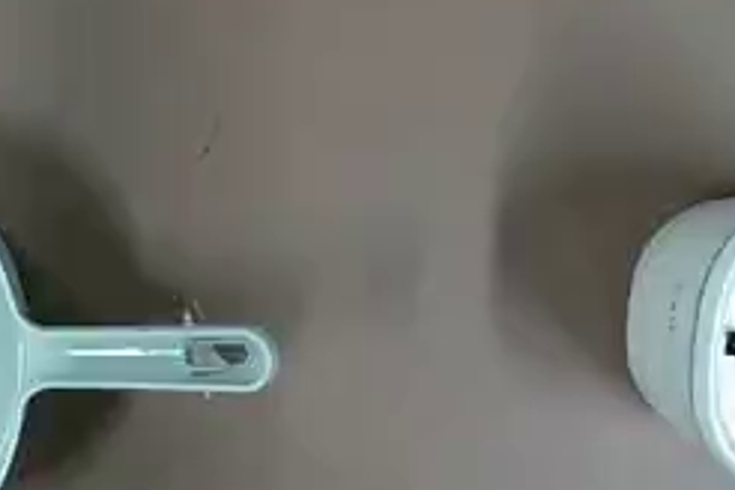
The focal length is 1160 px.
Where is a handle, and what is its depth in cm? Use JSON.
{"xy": [162, 360], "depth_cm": 56.9}
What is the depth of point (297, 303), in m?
0.622
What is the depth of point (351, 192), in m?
0.613
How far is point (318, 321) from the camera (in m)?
0.624
